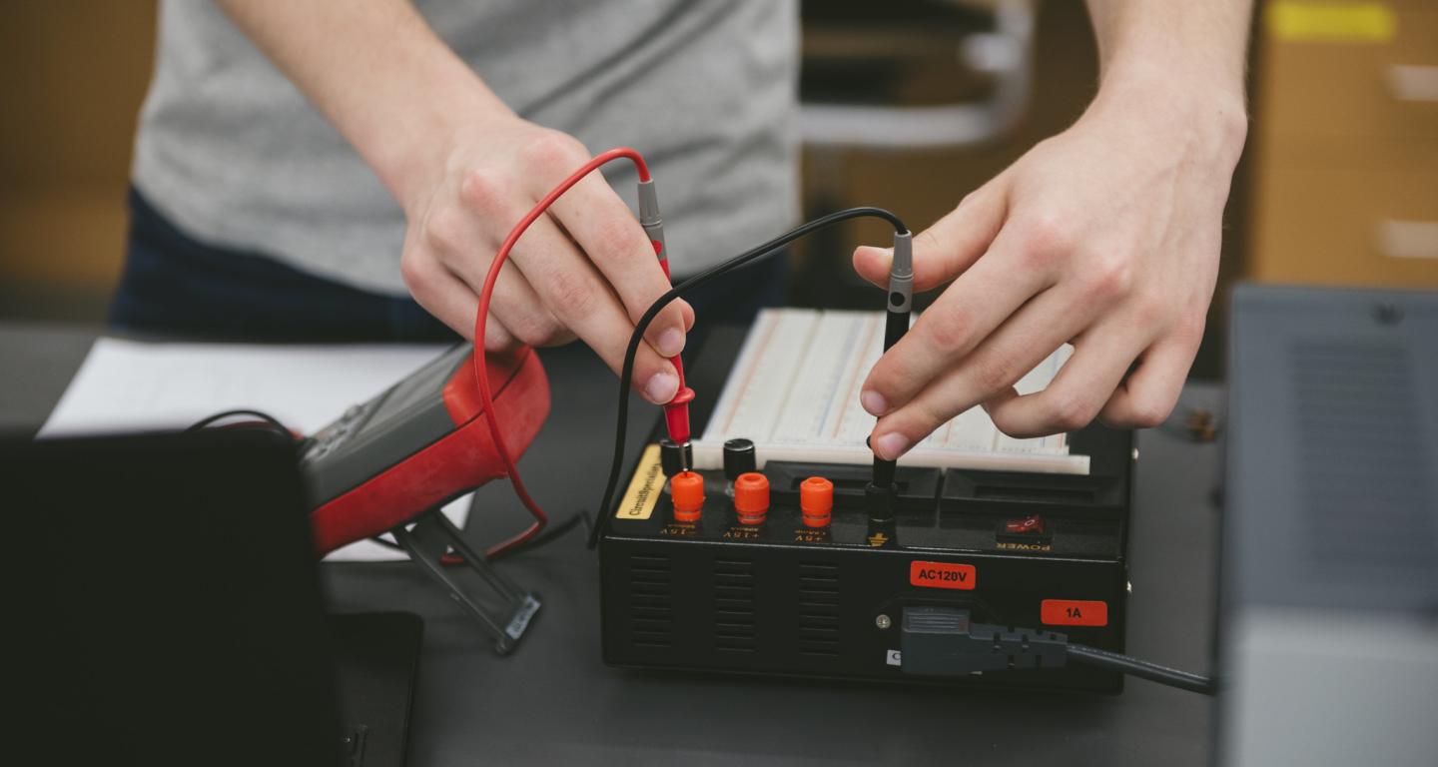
**Would the red multimeter at (425, 465) make it through a 20 centimeters-wide passage? Reply YES or NO.**
YES.

**In the real world, how long is the black test lead at (891, 337)?**
12.5 centimeters.

**Measure the straight-line distance from the red multimeter at (425, 465) to the multimeter stand at (500, 586).**
7.6 centimeters.

**what length is the red test lead at (656, 239)**
13.0 centimeters.

**Give me the range from the camera to the multimeter stand at (500, 586).**
90.2 centimeters.

**Between the red test lead at (656, 239) and the black test lead at (891, 337), how far is it?**
11.4 centimeters.

